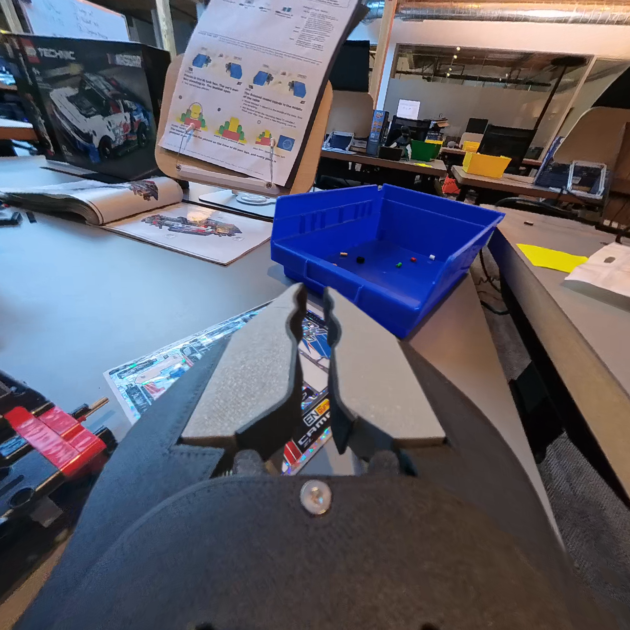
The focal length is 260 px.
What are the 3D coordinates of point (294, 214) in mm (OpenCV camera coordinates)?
(-27, -132, 347)

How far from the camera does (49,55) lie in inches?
23.41

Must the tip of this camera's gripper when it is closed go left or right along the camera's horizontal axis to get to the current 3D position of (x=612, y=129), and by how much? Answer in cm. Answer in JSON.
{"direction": "right", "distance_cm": 134.8}

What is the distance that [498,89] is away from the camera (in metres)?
4.789

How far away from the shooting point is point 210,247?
41.7 centimetres

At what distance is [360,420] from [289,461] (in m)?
0.127

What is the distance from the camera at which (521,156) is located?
265.3cm

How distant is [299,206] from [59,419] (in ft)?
1.017

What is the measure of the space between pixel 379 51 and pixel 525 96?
8.988 feet

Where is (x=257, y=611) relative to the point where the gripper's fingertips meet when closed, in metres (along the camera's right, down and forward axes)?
(-0.008, 0.056, -0.115)

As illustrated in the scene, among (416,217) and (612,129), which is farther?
(612,129)

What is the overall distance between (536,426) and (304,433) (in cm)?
31.3

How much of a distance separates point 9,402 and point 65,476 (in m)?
0.050

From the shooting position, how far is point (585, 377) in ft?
0.565

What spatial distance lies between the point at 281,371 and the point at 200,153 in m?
0.598

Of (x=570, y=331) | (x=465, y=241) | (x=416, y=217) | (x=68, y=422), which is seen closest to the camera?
(x=68, y=422)

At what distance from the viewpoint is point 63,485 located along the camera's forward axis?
12.8 cm

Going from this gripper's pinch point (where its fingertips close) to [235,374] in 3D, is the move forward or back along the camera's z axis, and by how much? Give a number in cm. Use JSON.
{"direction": "back", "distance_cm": 7.2}

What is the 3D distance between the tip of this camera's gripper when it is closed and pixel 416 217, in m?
0.411

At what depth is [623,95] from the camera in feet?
3.621

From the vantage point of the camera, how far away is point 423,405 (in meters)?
0.072

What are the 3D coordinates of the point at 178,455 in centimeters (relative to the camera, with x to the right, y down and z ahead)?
(-3.1, 3.2, 6.0)

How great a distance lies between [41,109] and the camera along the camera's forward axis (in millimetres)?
682

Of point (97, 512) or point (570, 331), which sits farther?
point (570, 331)

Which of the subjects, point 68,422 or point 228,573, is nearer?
point 228,573

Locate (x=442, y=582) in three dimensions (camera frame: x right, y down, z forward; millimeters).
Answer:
(19, 41, 40)

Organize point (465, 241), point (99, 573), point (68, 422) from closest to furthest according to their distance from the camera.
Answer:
point (99, 573) → point (68, 422) → point (465, 241)
